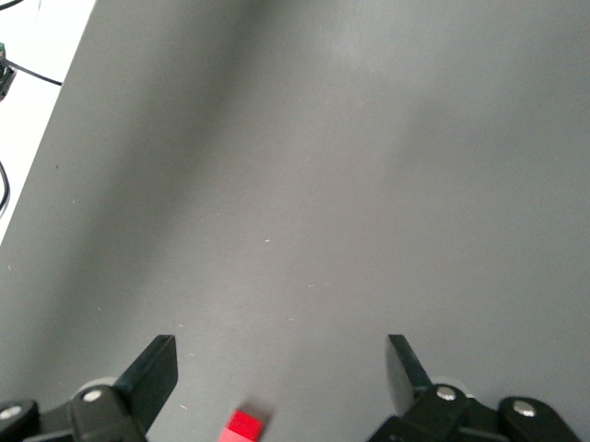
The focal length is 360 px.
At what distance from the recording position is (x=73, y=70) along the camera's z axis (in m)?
0.427

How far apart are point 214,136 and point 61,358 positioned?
0.342 metres

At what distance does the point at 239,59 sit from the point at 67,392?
0.461 m

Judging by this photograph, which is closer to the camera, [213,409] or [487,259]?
[487,259]

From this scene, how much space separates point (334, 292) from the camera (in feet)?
1.297

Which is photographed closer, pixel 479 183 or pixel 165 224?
pixel 479 183

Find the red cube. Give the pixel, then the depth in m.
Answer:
[243,424], 0.415 m

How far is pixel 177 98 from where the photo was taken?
0.408m

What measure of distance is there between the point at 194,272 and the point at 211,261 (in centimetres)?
2.4

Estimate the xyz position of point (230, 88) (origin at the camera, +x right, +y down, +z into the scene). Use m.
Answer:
(-0.076, -0.150, 0.399)

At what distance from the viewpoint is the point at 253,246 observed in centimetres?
40.5

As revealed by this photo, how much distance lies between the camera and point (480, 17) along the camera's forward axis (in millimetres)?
358

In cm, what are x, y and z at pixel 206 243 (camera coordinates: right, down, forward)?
(-10.5, 2.4, 41.3)

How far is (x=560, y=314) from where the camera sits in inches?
14.35

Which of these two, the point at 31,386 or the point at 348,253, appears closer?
the point at 348,253

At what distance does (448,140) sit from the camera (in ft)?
1.210

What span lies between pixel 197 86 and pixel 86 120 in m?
0.147

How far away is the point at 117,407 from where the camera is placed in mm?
100
